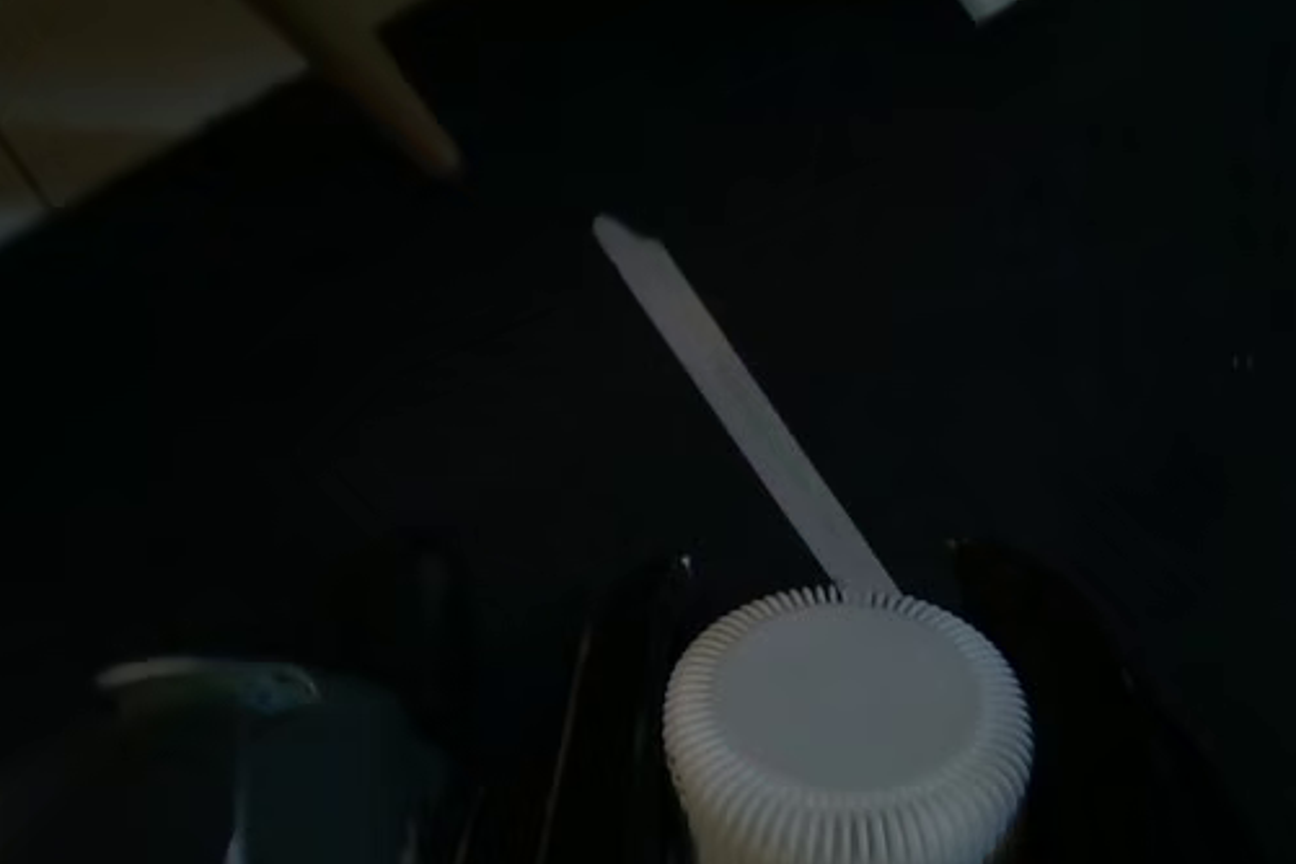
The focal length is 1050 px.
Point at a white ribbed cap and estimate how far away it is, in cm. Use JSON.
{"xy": [844, 725], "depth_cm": 7.1}
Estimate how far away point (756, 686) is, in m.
0.075
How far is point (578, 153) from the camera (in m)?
0.646
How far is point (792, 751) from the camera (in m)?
0.070
